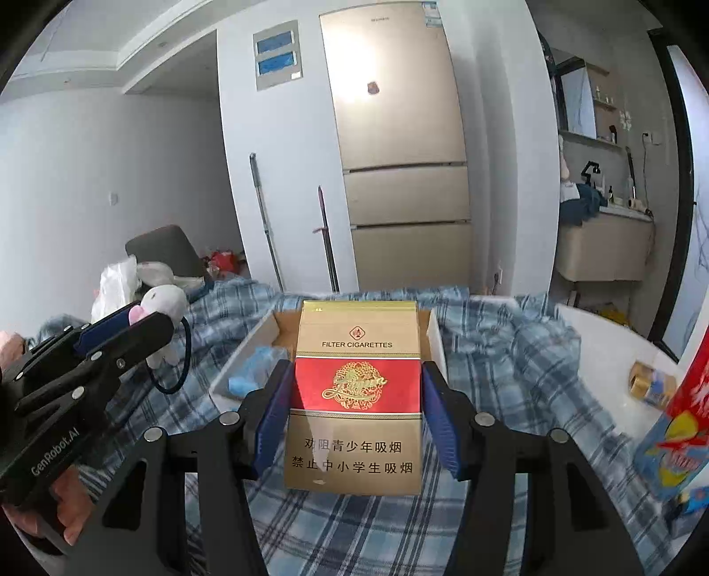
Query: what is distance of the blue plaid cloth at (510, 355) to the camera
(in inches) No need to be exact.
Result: 11 inches
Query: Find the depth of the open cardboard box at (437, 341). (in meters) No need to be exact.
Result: 0.30 meters
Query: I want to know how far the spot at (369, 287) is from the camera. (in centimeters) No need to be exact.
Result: 128 centimeters
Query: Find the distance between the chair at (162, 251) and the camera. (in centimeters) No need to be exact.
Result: 91 centimeters
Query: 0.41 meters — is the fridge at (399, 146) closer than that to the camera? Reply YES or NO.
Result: NO
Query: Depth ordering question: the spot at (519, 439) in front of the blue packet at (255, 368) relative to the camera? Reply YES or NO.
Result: YES
